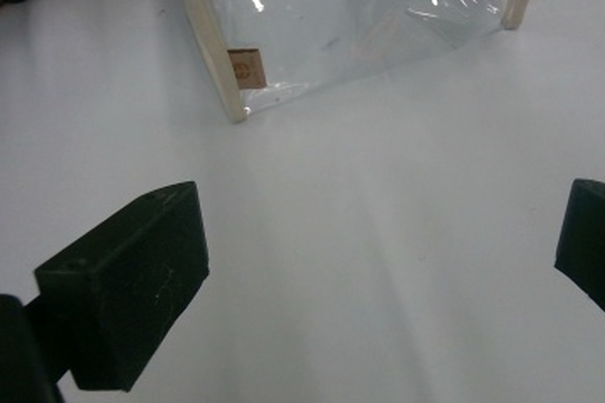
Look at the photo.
Quick one: depth of the small brown tag at pixel column 246, row 68, in inches? Number only. 8.5
The small brown tag at pixel column 246, row 68 — how wide is it in reality, in inches? Number only. 0.7
